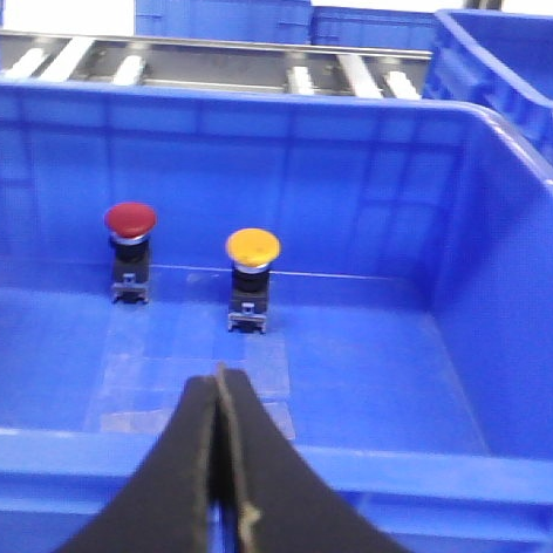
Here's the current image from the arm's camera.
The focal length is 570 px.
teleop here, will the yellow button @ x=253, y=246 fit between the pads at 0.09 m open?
yes
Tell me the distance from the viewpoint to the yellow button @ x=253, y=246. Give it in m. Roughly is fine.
~0.39 m
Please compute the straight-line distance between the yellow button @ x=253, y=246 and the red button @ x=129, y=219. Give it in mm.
~91 mm
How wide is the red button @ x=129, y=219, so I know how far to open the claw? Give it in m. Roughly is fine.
~0.04 m
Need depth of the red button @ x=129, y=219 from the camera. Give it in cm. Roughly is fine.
~41 cm
